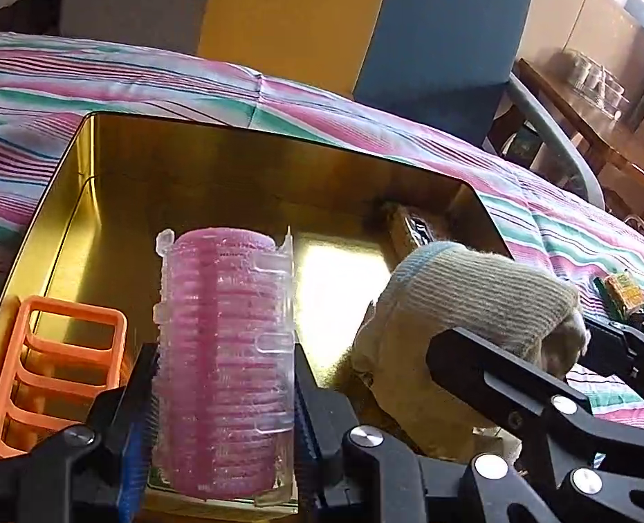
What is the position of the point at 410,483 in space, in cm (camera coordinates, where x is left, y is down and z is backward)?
(-1.8, 3.9, -6.8)

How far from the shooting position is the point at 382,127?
407mm

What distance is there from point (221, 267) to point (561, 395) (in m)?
0.09

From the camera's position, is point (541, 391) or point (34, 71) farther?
point (34, 71)

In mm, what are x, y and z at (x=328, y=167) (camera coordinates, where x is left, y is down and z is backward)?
(-6, -61, -274)

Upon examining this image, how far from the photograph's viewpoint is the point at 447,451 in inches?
5.53

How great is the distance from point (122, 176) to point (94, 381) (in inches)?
5.56

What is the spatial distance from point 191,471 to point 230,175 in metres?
0.21

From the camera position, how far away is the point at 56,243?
7.58 inches

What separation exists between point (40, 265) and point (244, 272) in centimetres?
13.8

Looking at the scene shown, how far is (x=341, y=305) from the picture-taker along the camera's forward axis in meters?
0.25

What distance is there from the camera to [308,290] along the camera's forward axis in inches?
9.65

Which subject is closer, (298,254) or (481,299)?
(481,299)

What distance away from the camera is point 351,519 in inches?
2.73

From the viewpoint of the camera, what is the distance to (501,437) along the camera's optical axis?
13.5cm

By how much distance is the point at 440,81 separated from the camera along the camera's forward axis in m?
0.91

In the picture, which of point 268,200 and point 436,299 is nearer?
point 436,299

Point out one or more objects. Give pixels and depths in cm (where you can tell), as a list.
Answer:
- sock (472, 292): 13.4 cm
- pink hair roller (223, 313): 8.8 cm
- orange plastic rack (50, 382)
- gold tin (161, 175): 25.3 cm
